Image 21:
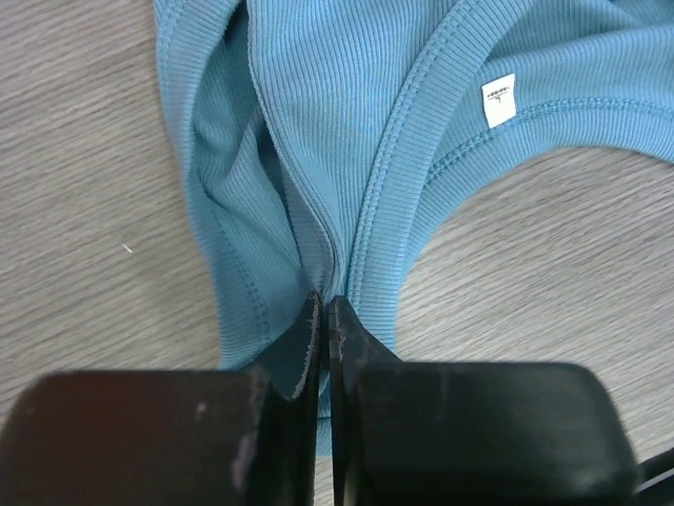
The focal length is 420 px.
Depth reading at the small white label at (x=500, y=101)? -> Roughly 143 millimeters from the viewpoint.
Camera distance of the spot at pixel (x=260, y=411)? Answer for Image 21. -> It's roughly 37 millimeters from the lens.
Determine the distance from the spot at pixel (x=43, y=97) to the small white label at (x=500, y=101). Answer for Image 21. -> The distance is about 156 millimeters.
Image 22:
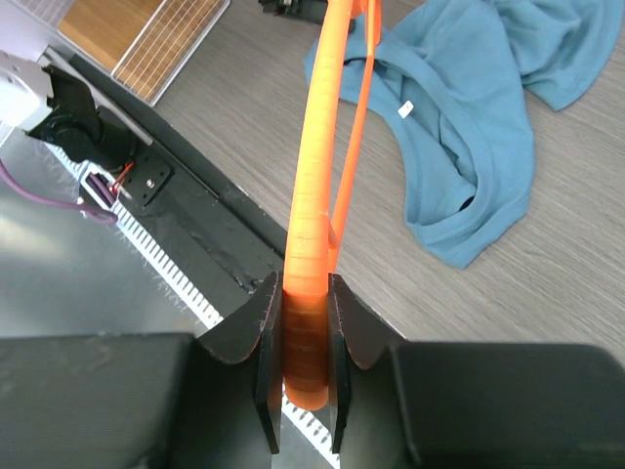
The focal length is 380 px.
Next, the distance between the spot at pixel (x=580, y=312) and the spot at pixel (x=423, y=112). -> approx 250 millimeters
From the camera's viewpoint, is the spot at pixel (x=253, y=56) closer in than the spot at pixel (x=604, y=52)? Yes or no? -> No.
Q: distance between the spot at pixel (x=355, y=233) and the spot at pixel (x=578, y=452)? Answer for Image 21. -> Just about 111 millimeters.
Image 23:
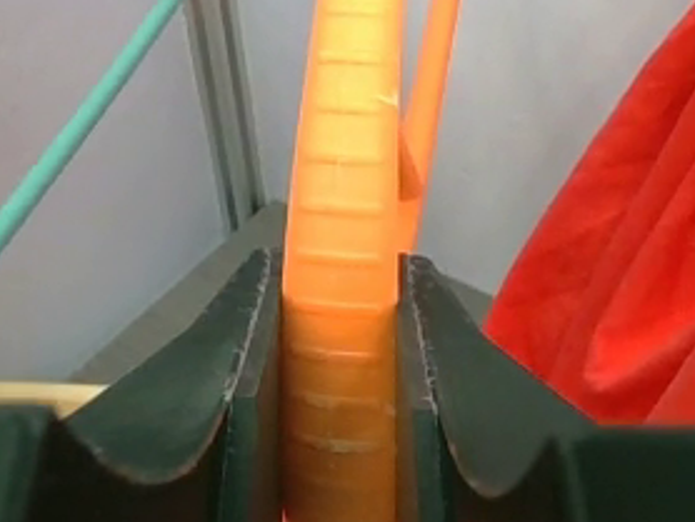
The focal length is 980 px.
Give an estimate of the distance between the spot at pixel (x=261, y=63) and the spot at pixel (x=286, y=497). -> Around 666 millimeters, point to point.
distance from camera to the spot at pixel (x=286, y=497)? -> Somewhere near 117 millimeters.
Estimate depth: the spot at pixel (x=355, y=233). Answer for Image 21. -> That's 139 millimeters.
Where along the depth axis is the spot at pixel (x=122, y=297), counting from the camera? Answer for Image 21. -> 150 millimeters, roughly.
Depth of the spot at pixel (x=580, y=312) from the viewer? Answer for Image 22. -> Roughly 349 millimeters.
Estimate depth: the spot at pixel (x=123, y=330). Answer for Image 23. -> Roughly 765 millimeters from the viewpoint.
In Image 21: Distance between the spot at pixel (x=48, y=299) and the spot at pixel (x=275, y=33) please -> About 121 millimeters.
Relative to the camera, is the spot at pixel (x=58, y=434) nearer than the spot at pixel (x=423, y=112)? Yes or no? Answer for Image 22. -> Yes.
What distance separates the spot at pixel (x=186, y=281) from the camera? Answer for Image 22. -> Approximately 495 millimeters.
